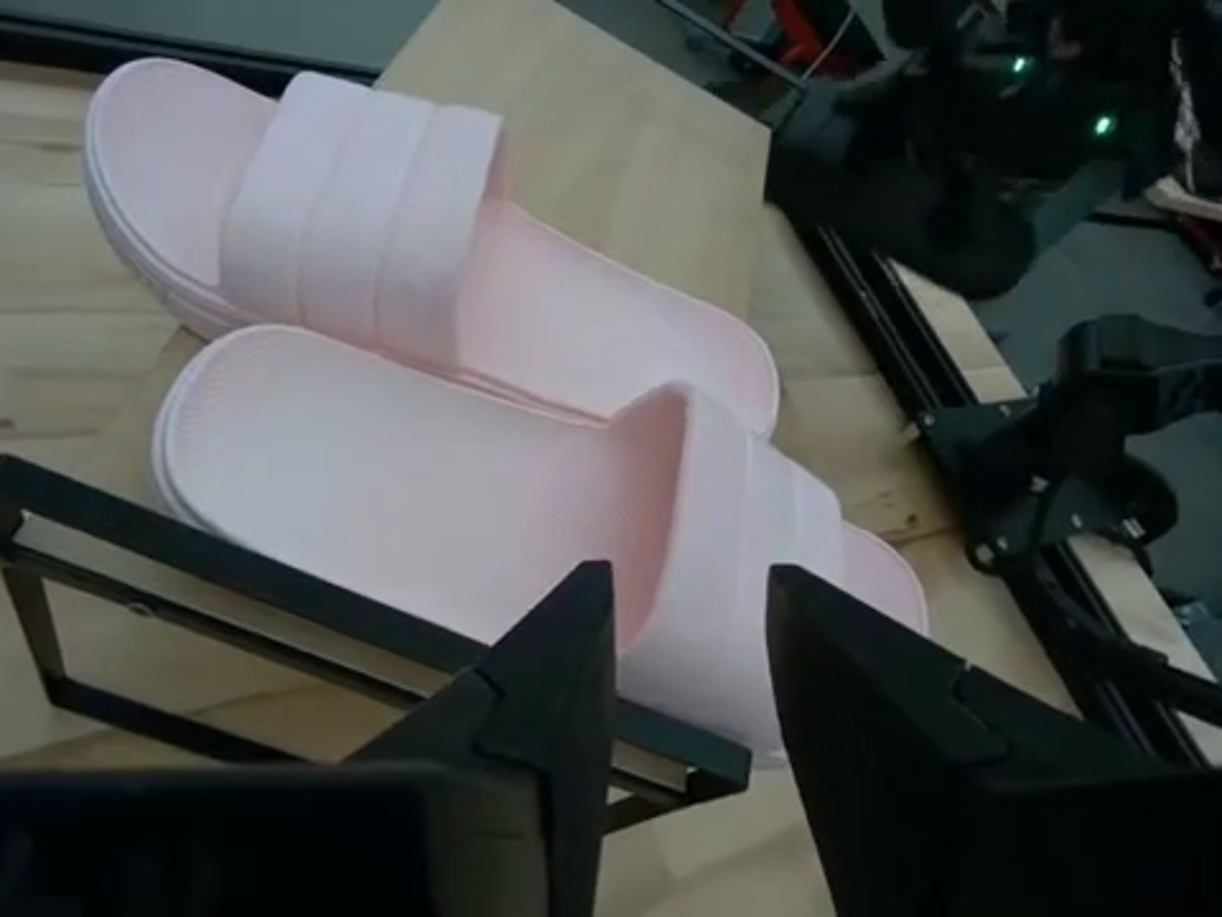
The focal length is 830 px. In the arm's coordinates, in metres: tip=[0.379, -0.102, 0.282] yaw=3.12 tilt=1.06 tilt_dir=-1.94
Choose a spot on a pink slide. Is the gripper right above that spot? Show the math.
Pink slide: pixel (309, 212)
Going straight down, the gripper lands at: (259, 890)
Offset right in the picture: about -0.058 m, ignoring height (the point only appears right of the landing spot because of the viewpoint)
Offset up in the picture: about 0.152 m
Picture right, in the arm's axes = (cos(yaw), sin(yaw)) = (cos(3.12), sin(3.12)) = (-1.000, 0.022)
Picture up, in the arm's axes = (-sin(yaw), cos(yaw)) = (-0.022, -1.000)
Move = offset right * picture right + offset up * picture up = -0.058 * (-1.000, 0.022) + 0.152 * (-0.022, -1.000) = (0.055, -0.153) m
Goal = tip + move = (0.379, -0.102) + (0.055, -0.153) = (0.434, -0.255) m
Length of the move = sqrt(0.055^2 + (-0.153)^2) = 0.163 m
Lined up (within 0.02 m)? 0.163 >= 0.02, so no
